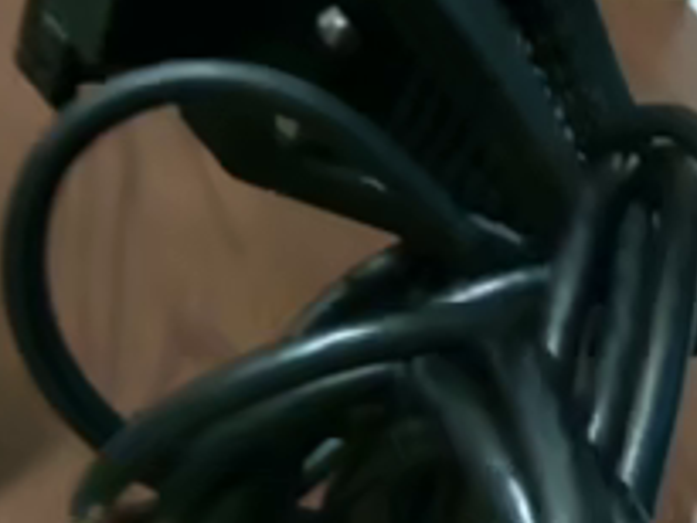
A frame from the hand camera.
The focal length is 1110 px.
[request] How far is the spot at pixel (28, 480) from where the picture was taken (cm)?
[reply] About 53.9 cm.
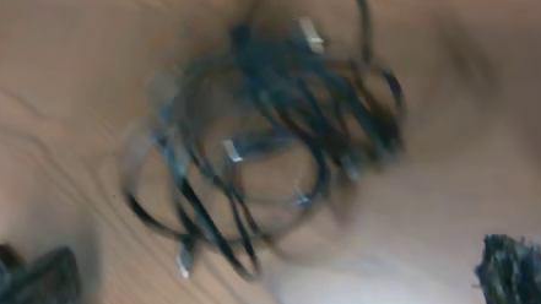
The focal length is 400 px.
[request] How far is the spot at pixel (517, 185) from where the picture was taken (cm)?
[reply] About 23.3 cm.
